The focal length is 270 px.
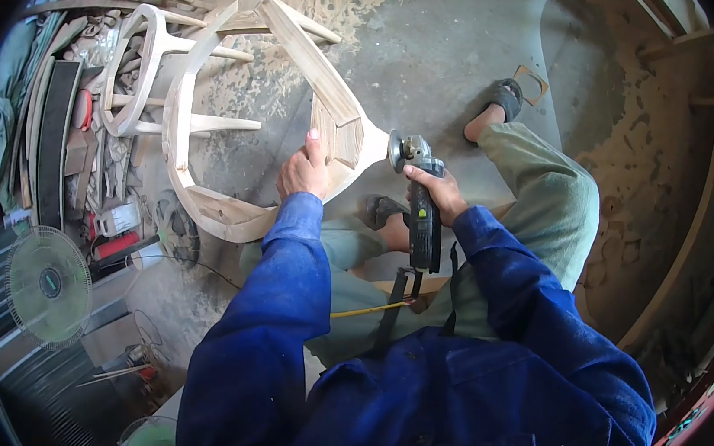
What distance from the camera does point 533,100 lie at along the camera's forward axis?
25.06 inches

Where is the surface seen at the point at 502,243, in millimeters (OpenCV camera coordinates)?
(214, 28, 352)

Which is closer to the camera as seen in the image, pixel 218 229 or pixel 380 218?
pixel 218 229

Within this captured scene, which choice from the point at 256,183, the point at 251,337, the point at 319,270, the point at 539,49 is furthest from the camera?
the point at 256,183

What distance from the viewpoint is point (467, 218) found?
0.411 metres

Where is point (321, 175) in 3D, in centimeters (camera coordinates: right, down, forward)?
(-5.6, -7.3, 40.7)

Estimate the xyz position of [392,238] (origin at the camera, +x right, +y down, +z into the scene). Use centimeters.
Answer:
(9.4, 4.1, 70.1)

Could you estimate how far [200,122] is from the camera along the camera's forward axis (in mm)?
640

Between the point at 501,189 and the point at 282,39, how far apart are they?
720 millimetres

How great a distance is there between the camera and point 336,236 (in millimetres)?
625

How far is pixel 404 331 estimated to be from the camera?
417mm

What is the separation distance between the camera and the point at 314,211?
39.9cm

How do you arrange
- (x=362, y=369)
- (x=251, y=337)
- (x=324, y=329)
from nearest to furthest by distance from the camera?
(x=362, y=369), (x=251, y=337), (x=324, y=329)

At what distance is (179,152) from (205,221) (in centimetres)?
19.3

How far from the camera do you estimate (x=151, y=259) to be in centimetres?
138.2

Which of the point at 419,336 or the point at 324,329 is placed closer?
the point at 324,329

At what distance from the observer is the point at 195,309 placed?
1361 mm

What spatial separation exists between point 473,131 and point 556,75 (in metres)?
0.397

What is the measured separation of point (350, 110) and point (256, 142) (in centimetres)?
71.3

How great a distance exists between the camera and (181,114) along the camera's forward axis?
50.2 cm

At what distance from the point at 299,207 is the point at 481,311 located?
344mm

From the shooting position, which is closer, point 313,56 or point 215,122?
point 313,56

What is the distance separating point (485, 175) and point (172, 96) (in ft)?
2.994
